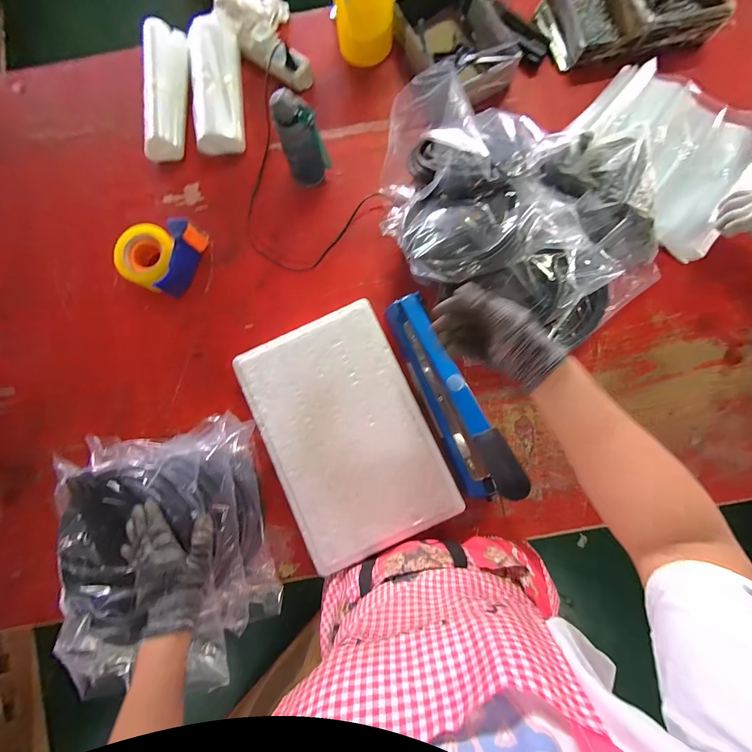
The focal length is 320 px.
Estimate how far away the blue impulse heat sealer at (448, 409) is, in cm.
54.1
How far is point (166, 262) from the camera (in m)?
0.63
